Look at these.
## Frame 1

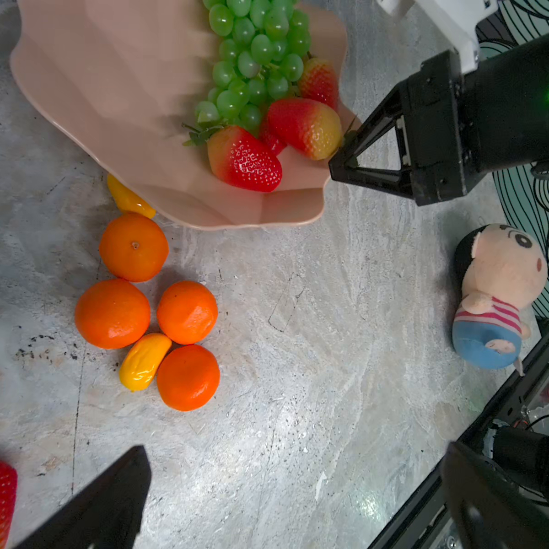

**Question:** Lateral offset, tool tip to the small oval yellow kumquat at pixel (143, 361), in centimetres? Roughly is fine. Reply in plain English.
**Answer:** 10 centimetres left to line up with the small oval yellow kumquat at pixel (143, 361).

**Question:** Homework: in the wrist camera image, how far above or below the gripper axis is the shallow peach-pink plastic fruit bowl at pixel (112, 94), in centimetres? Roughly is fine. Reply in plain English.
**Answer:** I'd say 10 centimetres up.

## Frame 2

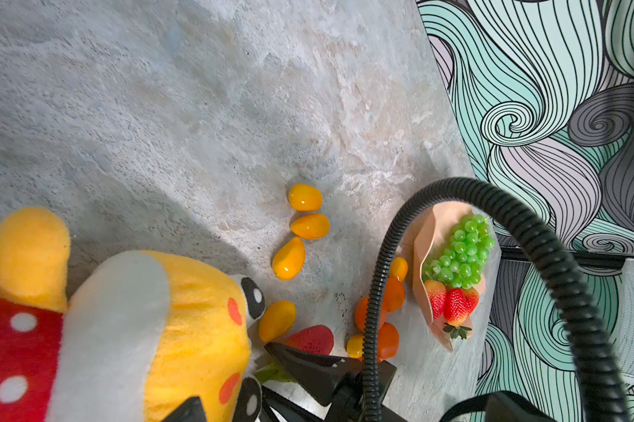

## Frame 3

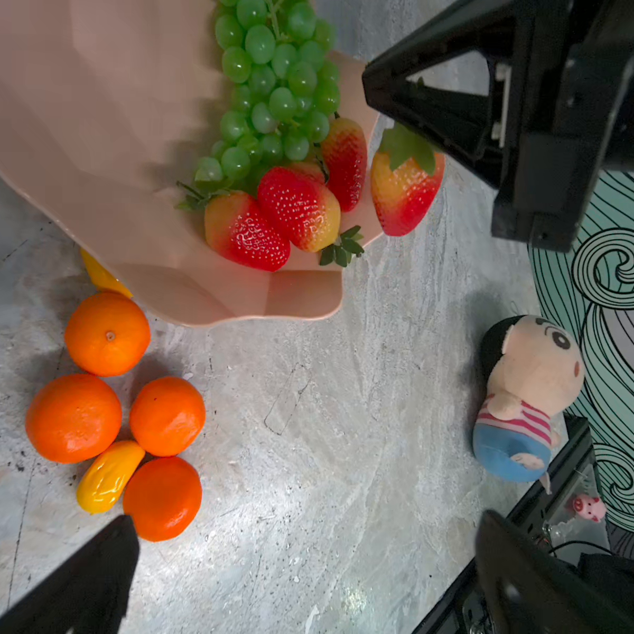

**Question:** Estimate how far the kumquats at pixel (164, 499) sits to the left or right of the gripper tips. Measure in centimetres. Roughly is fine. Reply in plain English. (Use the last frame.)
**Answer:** My estimate is 8 centimetres left.

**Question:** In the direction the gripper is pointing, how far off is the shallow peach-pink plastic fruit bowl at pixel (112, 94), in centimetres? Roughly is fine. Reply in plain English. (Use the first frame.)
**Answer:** Approx. 19 centimetres.

